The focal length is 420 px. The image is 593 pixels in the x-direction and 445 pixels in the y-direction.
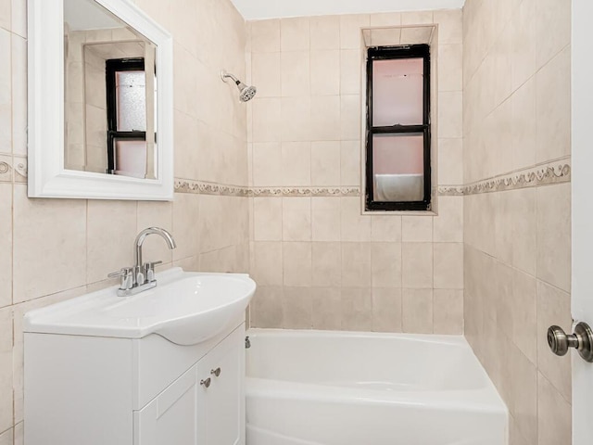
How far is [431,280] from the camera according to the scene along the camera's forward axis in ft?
9.07

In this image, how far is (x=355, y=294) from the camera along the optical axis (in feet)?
9.34

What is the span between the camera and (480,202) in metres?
2.26

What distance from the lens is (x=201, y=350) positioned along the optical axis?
134cm

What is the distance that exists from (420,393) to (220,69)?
2017 mm

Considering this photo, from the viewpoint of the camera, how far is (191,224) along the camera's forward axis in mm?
2047

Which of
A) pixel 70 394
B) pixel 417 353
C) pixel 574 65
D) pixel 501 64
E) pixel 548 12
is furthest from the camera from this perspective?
pixel 417 353

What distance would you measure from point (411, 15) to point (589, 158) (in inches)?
94.0

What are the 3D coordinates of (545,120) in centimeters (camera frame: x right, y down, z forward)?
(81, -33, 136)

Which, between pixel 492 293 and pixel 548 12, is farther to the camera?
pixel 492 293

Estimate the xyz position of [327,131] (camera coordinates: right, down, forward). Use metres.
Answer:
(0.21, -0.62, 2.83)

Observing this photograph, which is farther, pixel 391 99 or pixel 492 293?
pixel 391 99

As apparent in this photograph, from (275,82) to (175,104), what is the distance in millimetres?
1161

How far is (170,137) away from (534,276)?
5.03 feet

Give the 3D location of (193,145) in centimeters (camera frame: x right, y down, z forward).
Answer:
(-51, -38, 206)

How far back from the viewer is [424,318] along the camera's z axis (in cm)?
278

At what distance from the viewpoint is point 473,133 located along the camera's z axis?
2.39 meters

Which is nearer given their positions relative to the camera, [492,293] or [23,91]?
[23,91]

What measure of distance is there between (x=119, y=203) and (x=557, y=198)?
1446 mm

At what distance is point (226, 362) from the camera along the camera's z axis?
1.55 metres

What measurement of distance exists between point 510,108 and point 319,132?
134 cm

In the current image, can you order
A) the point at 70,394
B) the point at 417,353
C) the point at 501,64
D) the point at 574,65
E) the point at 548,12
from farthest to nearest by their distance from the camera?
the point at 417,353, the point at 501,64, the point at 548,12, the point at 70,394, the point at 574,65

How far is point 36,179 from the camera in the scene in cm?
109
